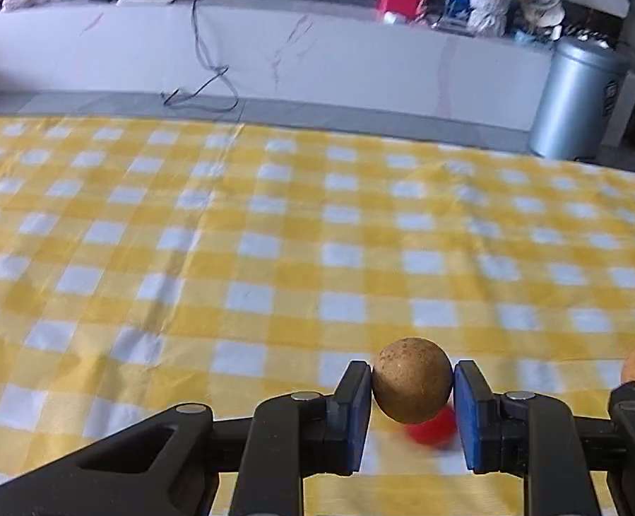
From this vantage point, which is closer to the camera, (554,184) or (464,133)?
(554,184)

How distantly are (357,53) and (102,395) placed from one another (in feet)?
5.092

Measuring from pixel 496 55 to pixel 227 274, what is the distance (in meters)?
1.562

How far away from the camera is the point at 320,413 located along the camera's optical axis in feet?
0.364

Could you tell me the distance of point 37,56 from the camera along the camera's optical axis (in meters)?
1.568

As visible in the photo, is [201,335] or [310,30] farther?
[310,30]

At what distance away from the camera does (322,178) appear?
48.6cm

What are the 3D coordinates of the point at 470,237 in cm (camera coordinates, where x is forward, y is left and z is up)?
(42.8, -12.8, 1.7)

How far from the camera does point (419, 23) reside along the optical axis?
5.291 ft

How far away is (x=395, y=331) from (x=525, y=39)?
168.9cm

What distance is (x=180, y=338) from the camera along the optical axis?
31.4 cm

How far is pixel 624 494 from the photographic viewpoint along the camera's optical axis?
0.255ft

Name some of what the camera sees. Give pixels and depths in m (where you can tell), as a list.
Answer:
- blurred small red round fruit [434,425]
- yellow-and-white checked tabletop [204,265]: 0.372 m

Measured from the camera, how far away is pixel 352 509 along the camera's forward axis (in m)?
0.234

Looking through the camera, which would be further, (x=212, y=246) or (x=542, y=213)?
(x=542, y=213)

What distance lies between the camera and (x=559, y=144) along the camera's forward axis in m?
1.557

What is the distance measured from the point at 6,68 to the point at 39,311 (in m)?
1.738

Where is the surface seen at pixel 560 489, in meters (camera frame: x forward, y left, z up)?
(0.064, -0.033, -0.034)
